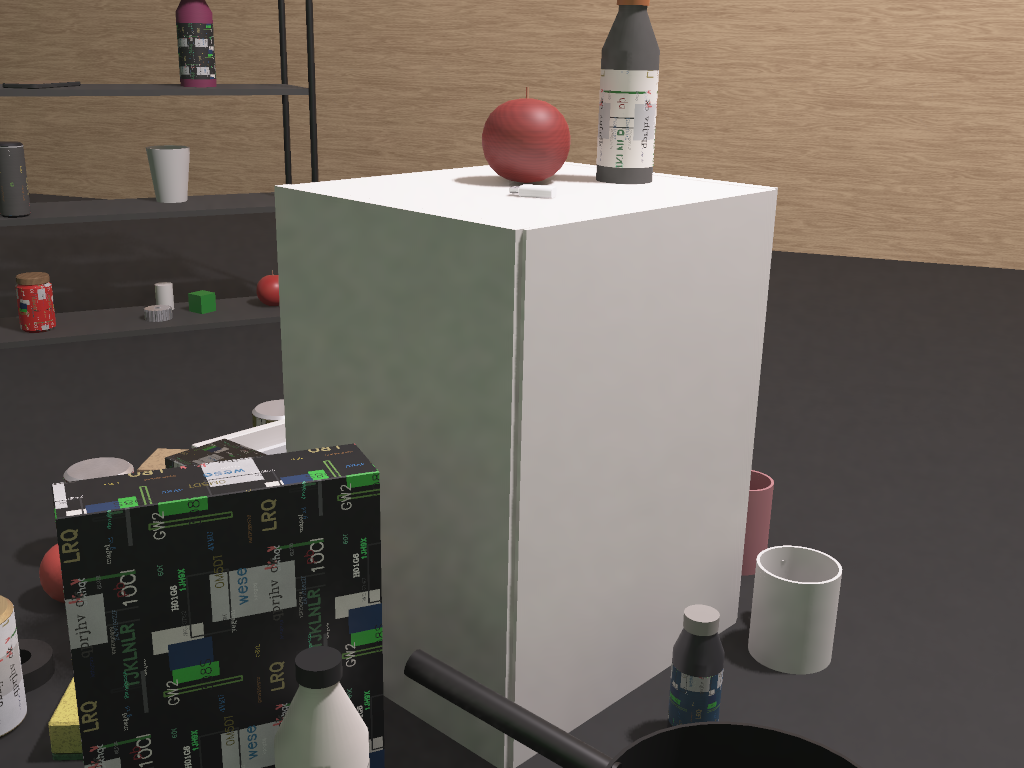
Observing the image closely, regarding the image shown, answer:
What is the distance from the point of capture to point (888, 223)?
3045 millimetres

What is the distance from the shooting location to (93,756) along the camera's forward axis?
0.707 m

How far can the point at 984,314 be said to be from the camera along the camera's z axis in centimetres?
247.4

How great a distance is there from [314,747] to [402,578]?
262mm

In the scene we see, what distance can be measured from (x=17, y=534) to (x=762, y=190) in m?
0.948

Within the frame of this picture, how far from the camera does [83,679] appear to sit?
2.262 feet

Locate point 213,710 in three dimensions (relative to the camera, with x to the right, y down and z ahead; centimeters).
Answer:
(-20.0, 21.9, 73.4)

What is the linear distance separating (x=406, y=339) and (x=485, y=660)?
27.0 centimetres

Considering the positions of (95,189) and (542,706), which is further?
(95,189)

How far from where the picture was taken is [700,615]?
92.3 centimetres

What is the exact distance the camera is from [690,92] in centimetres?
311.1

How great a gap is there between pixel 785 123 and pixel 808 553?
86.73 inches

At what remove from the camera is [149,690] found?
0.710 m

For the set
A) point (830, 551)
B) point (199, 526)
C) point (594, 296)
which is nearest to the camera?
point (199, 526)

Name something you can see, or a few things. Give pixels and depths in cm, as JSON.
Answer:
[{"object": "mug", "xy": [794, 609], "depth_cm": 103.7}, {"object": "bottle", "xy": [696, 669], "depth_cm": 91.9}]

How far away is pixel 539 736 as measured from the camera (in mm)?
759

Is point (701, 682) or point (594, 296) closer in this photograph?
point (594, 296)

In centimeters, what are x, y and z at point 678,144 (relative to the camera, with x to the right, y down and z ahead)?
(48.2, -69.3, 316.3)
